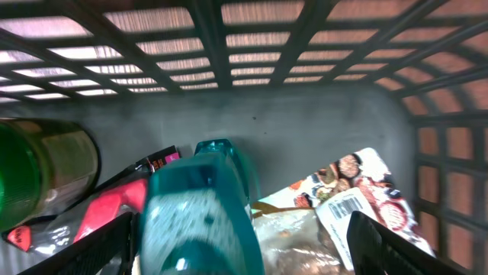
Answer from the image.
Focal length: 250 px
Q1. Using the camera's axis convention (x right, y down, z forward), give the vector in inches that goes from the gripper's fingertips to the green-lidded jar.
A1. (-4.7, -1.1, 2.2)

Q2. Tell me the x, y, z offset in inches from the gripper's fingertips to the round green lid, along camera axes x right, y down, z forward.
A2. (-4.7, -0.6, 1.4)

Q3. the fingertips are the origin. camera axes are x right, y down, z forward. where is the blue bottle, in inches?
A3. (-0.5, -0.2, -1.1)

